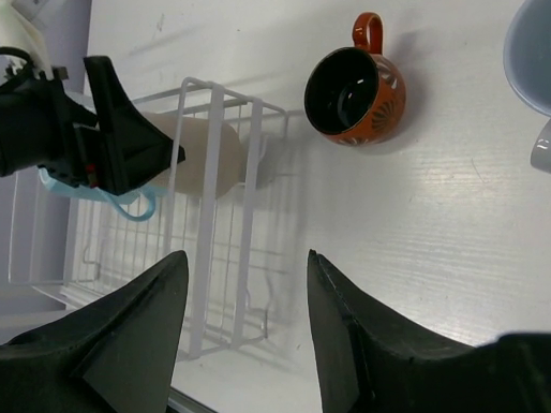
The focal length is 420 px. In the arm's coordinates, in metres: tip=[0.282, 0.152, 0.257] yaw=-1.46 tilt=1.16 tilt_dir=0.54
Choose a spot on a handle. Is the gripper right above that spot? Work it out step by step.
Handle: at (367, 32)
Where the gripper would land: (472, 259)
Gap right in the picture ≈ -0.054 m
Gap up in the picture ≈ 0.184 m
Picture right, in the arm's axes = (cos(yaw), sin(yaw)) = (cos(-1.46), sin(-1.46)) = (0.111, -0.994)
Picture up, in the arm's axes = (-sin(yaw), cos(yaw)) = (0.994, 0.111)
Move = gap right × picture right + gap up × picture up = -0.054 × (0.111, -0.994) + 0.184 × (0.994, 0.111) = (0.177, 0.074) m
Goal = tip + move = (0.282, 0.152) + (0.177, 0.074) = (0.459, 0.226) m
Length of the move = √(0.177² + 0.074²) = 0.192 m
Lined up (within 0.02 m)? 0.192 ≥ 0.02, so no
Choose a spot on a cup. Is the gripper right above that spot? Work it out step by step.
Cup: at (355, 94)
Where the gripper would land: (472, 259)
Gap right in the picture ≈ -0.087 m
Gap up in the picture ≈ 0.150 m
Picture right, in the arm's axes = (cos(yaw), sin(yaw)) = (cos(-1.46), sin(-1.46)) = (0.111, -0.994)
Picture up, in the arm's axes = (-sin(yaw), cos(yaw)) = (0.994, 0.111)
Move = gap right × picture right + gap up × picture up = -0.087 × (0.111, -0.994) + 0.150 × (0.994, 0.111) = (0.139, 0.103) m
Goal = tip + move = (0.282, 0.152) + (0.139, 0.103) = (0.421, 0.255) m
Length of the move = √(0.139² + 0.103²) = 0.173 m
Lined up (within 0.02 m)? 0.173 ≥ 0.02, so no
